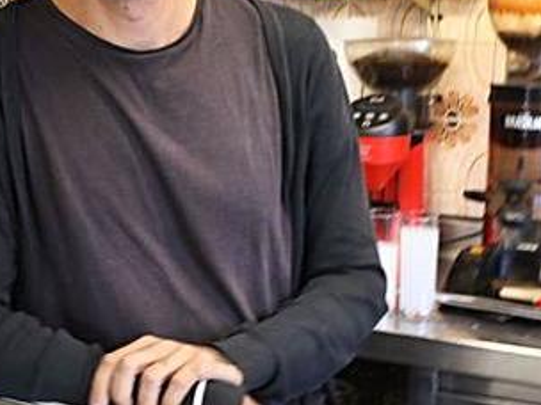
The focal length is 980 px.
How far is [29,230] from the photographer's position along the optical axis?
1345 millimetres

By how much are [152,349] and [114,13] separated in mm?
504

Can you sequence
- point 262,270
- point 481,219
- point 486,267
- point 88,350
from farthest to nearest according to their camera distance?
point 481,219 → point 486,267 → point 262,270 → point 88,350

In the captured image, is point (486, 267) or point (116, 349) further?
point (486, 267)

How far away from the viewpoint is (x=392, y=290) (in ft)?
6.62

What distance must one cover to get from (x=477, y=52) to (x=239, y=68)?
111cm

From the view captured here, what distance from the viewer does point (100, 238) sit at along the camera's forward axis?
134cm

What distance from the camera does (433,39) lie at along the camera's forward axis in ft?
7.81

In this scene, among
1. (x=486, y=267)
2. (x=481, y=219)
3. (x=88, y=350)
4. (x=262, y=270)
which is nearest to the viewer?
(x=88, y=350)

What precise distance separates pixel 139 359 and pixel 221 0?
601 millimetres

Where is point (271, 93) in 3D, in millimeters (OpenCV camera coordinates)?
(-1, -159, 1448)

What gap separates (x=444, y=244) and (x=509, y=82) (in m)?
0.45

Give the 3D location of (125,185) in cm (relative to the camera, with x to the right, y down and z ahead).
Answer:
(-20, -2, 136)

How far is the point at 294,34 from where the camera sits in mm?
1475

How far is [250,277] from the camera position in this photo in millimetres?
1404

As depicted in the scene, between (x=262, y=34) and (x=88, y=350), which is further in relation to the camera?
(x=262, y=34)

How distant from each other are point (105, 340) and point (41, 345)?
165mm

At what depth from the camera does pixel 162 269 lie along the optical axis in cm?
136

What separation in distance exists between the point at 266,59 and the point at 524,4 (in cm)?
88

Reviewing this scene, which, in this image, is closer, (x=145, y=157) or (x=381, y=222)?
(x=145, y=157)

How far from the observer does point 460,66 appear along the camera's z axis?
2.42 meters

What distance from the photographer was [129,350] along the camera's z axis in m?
1.15

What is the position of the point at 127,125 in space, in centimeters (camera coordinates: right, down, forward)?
(-20, -11, 137)
